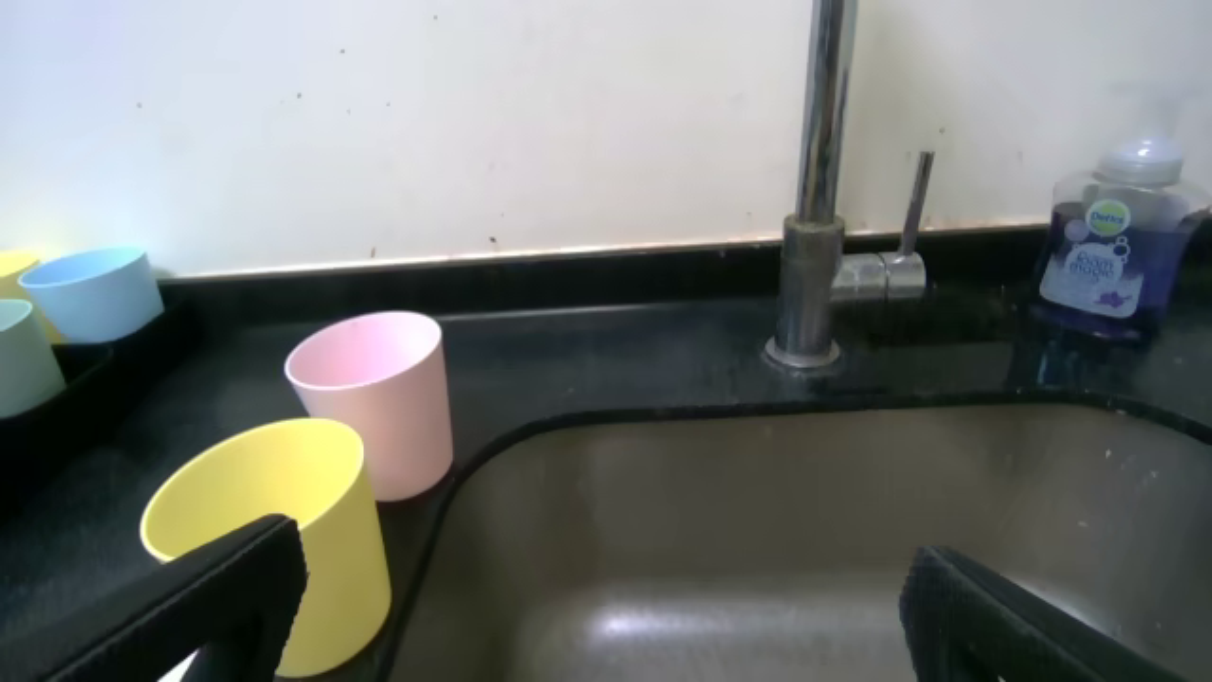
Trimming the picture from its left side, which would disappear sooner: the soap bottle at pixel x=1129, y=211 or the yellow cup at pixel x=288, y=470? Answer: the yellow cup
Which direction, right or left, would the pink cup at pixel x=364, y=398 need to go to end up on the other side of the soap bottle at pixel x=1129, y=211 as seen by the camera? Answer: right
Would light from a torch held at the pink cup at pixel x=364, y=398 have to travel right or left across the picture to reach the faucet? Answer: right
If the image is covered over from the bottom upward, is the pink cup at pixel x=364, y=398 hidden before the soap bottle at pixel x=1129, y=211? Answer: yes
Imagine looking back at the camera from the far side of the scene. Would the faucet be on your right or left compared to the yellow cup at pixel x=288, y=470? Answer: left
